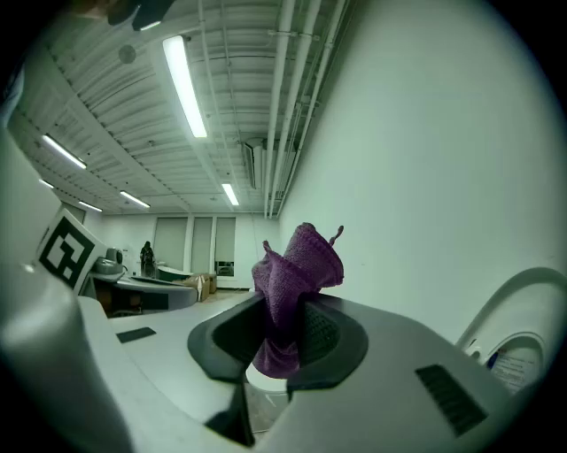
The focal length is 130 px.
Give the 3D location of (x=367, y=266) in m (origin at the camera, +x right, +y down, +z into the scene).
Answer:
(0.481, 0.250, 0.671)

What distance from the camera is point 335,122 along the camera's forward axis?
931 millimetres

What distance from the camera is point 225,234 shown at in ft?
14.451

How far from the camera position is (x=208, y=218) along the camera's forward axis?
4.487 m

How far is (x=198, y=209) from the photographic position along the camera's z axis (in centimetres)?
432.2

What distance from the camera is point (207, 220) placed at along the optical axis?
14.654 ft

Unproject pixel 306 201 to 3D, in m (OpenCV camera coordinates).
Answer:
(0.318, -0.289, 1.735)

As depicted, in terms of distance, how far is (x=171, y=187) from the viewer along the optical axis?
2.901 m

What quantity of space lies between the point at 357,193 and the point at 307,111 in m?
1.219

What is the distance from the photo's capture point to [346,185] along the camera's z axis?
87.4 cm

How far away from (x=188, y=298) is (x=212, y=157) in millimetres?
2724

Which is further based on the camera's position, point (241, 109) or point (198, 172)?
point (198, 172)

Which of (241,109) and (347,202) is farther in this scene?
(241,109)

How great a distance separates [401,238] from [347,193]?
495 millimetres

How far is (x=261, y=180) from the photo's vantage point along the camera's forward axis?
2672 millimetres

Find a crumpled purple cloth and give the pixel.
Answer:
(298, 265)

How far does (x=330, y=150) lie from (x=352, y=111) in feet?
1.267
